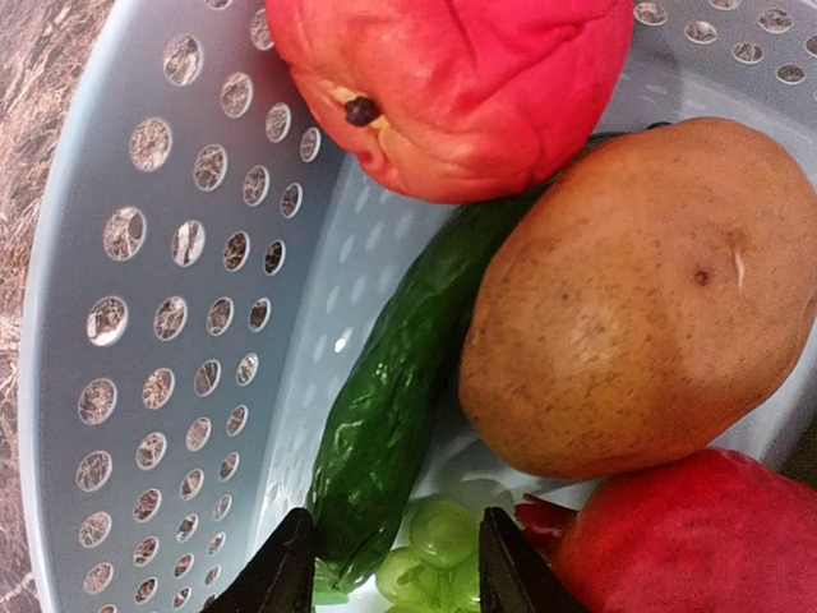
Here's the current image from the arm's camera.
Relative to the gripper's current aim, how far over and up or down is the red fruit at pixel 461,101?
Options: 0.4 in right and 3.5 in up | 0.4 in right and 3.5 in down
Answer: 0.4 in right and 3.5 in up
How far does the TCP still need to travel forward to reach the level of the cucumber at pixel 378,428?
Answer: 0.3 in.
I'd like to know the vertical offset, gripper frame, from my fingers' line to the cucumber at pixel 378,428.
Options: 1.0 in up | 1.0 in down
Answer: 1.0 in up
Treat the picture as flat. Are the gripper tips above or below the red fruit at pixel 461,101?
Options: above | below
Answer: below
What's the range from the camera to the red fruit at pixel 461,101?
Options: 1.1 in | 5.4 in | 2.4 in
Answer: 2.4 in
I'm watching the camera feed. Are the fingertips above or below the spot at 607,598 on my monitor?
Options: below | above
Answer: above
